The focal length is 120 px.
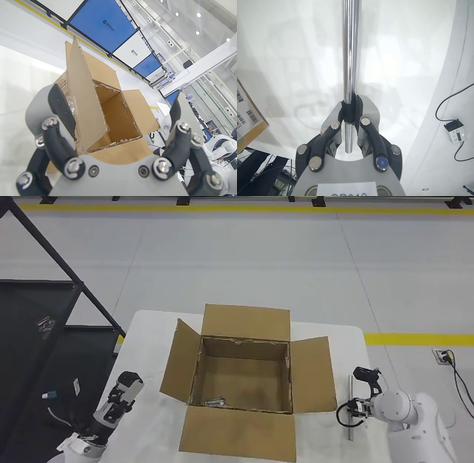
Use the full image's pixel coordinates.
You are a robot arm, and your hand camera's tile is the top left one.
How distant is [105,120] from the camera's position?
61.9 centimetres

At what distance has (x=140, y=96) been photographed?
0.674 m

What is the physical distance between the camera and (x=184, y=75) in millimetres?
6841

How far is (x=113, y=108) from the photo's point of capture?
1.974 feet

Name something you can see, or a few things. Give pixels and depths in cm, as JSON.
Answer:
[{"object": "box", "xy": [116, 114], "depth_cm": 58.7}]

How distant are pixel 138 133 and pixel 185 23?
10422 millimetres

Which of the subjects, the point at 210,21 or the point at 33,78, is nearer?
the point at 33,78

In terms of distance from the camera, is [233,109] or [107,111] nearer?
[107,111]

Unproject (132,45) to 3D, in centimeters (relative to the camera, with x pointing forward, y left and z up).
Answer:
(341.8, -41.8, 155.0)

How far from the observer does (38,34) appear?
1.491 m

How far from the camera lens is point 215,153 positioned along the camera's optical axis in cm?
143.7

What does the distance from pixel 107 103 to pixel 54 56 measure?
134.2 centimetres

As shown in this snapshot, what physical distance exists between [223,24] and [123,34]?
24.959ft

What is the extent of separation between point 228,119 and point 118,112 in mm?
10140

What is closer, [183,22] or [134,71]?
[134,71]

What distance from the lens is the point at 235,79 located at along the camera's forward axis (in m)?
7.308

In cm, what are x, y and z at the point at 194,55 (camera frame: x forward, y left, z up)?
(774.3, -522.5, 291.5)

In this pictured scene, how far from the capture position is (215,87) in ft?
25.862
